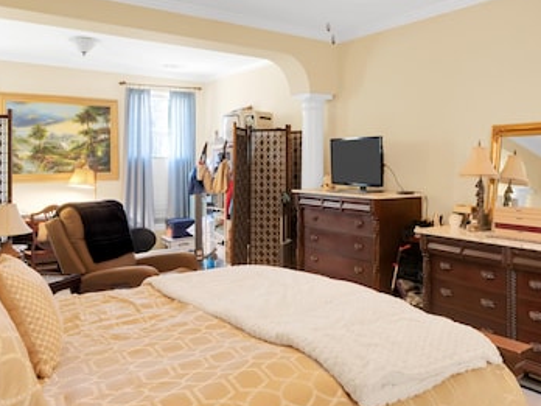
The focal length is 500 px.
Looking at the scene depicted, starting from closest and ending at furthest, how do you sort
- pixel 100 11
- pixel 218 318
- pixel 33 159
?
1. pixel 218 318
2. pixel 100 11
3. pixel 33 159

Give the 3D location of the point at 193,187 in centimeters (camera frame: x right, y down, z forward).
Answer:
(-97, -22, 663)

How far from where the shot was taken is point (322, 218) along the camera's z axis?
4404 mm

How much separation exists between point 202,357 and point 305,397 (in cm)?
37

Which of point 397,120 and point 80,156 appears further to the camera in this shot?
point 80,156

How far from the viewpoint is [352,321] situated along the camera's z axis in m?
1.81

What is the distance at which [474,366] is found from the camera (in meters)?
1.60

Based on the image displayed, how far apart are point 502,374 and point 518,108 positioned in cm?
235

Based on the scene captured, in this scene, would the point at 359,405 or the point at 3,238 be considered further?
the point at 3,238

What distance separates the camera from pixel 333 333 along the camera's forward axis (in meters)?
1.65

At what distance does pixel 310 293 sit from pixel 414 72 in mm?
2704

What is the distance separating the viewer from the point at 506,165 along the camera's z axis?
11.3 feet

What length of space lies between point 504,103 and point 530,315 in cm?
153

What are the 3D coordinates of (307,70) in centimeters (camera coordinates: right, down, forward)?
(36, -128, 475)

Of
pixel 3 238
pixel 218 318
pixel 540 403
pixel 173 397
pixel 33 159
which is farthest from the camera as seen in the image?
pixel 33 159

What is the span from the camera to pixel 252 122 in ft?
19.4

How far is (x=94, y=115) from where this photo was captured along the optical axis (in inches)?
270

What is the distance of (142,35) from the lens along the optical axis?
409cm

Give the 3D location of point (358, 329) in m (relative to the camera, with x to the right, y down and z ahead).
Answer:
(0.31, 0.43, 1.72)

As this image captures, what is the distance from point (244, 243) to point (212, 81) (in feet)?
10.4

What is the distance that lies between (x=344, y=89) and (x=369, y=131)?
56 cm

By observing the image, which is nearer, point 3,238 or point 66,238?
point 66,238

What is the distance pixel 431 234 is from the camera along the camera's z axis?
11.0 ft
